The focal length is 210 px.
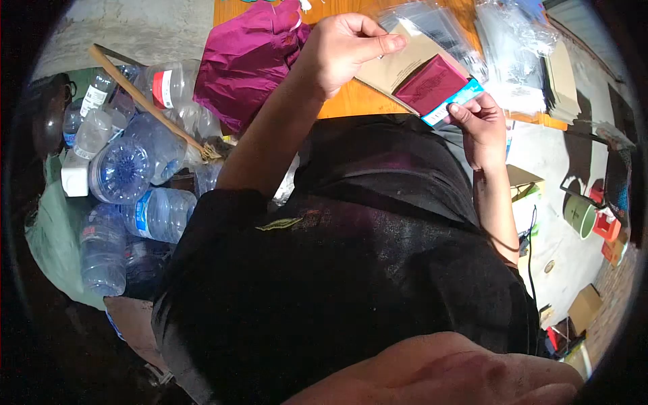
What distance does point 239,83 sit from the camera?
1.131 feet

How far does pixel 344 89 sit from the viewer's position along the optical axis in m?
0.323

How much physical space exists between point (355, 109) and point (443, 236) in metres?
0.245

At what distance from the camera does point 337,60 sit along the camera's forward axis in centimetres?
18.4

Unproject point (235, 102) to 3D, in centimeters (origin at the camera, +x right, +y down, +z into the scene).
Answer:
(-18.9, -19.2, 36.5)

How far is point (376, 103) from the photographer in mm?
322

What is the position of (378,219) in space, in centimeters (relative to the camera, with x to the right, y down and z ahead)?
(5.6, 2.6, 22.0)

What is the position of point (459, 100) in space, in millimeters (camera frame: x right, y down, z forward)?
(190, -136, 231)

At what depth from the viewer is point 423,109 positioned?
269mm

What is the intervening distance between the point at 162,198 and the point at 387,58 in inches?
41.11

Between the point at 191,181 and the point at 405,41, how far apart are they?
116.2 centimetres

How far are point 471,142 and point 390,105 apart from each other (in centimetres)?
14.9

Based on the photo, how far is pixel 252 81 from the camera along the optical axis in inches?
13.36

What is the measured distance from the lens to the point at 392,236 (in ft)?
0.694

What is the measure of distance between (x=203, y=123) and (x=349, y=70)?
3.552ft

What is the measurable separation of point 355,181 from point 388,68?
161mm

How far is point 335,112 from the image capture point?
340 mm

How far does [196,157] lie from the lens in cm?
90.2
